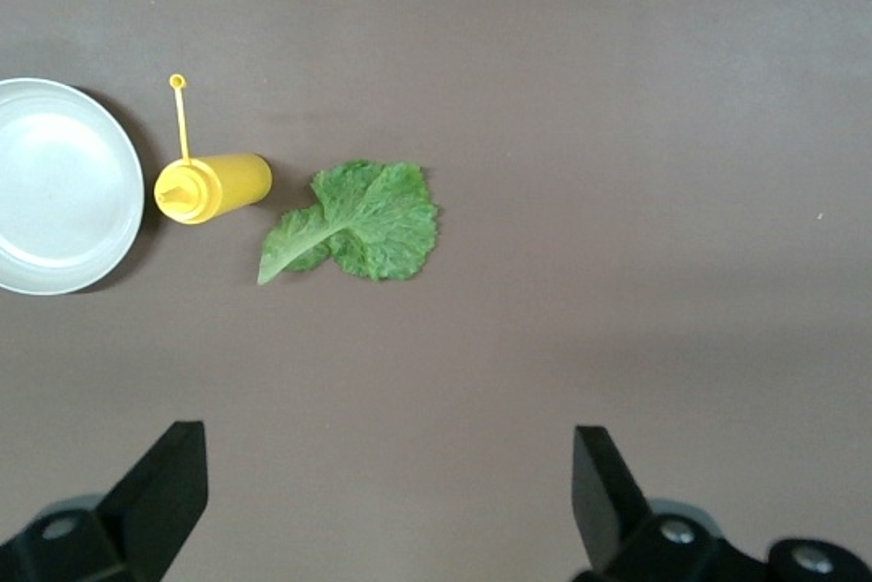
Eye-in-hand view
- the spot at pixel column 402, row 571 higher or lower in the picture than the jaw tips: lower
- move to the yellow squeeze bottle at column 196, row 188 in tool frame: left: 15.3 cm; up: 4.4 cm; forward: 28.0 cm
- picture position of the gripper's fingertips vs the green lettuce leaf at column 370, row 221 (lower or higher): lower
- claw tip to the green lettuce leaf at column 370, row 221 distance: 41.2 cm
